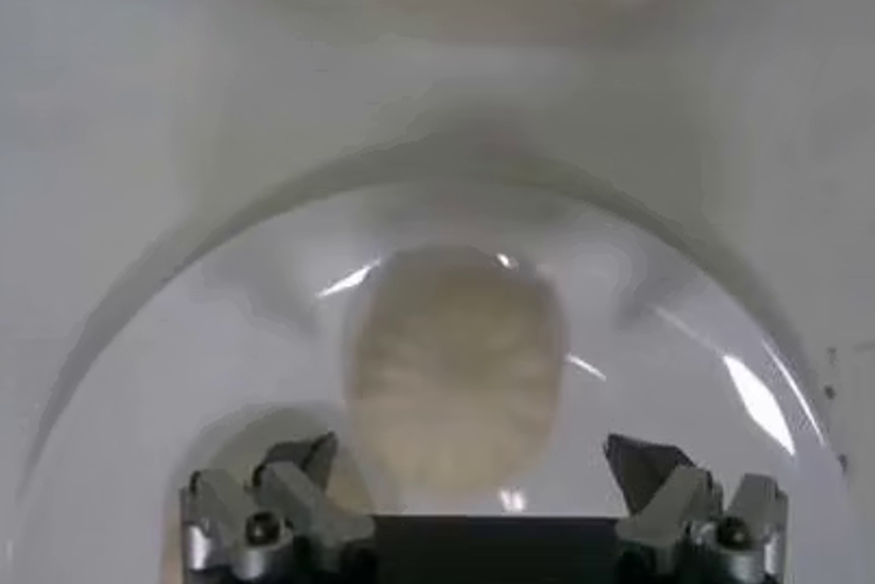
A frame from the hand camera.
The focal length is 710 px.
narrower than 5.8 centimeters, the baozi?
No.
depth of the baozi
The camera is 26.9 centimeters from the baozi.
